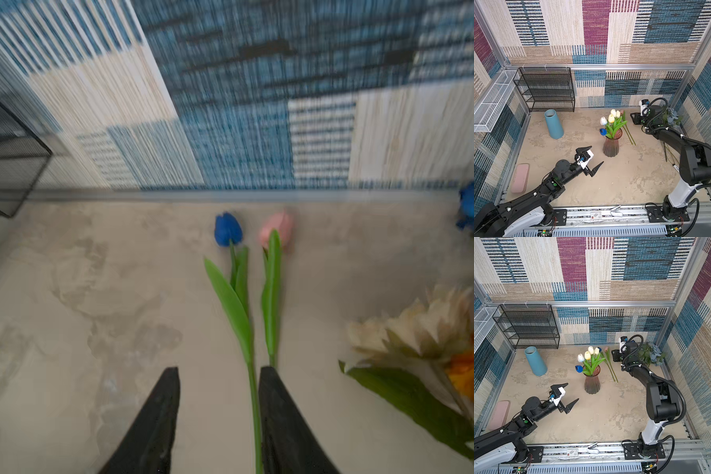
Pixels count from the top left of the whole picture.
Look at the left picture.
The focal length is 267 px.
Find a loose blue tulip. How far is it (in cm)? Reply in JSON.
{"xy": [227, 229], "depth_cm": 32.2}
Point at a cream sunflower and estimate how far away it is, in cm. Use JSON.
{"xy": [419, 324], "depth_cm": 17.6}
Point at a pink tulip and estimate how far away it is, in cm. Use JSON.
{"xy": [279, 225], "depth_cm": 31.0}
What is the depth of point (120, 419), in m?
0.268
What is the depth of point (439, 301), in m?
0.176
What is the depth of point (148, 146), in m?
0.408
